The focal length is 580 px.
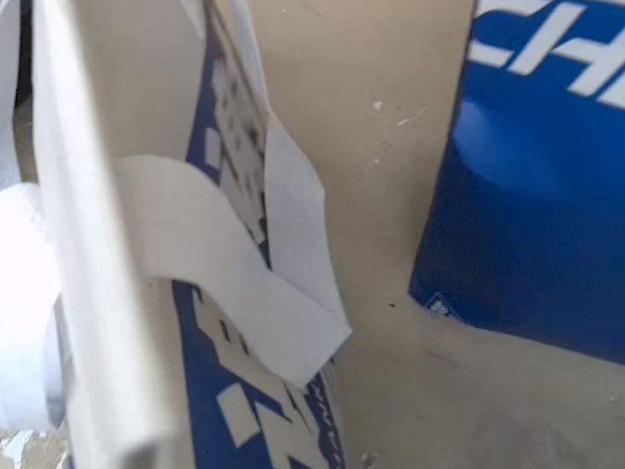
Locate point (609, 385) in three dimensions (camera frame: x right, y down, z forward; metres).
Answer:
(0.129, 0.064, 0.327)

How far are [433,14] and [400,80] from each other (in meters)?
0.072

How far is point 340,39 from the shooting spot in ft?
1.543

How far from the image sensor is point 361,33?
1.547 feet

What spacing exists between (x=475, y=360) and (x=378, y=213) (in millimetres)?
95

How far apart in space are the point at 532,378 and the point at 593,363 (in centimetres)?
2.8

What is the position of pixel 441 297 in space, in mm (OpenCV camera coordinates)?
(60, 29, 330)

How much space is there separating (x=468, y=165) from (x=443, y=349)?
0.369 feet

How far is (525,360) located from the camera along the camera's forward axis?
0.332m

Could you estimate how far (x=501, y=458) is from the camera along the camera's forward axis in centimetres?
30.7

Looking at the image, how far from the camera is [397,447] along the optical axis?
1.010ft

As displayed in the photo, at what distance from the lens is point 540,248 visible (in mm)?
268

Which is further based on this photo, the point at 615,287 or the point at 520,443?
the point at 520,443

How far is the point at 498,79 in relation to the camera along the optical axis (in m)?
0.233

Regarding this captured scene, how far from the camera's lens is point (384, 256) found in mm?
365

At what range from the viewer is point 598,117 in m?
0.221

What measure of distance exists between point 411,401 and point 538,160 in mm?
134

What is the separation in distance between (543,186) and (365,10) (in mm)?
286

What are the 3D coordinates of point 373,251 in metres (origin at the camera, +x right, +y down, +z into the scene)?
(0.031, 0.009, 0.367)
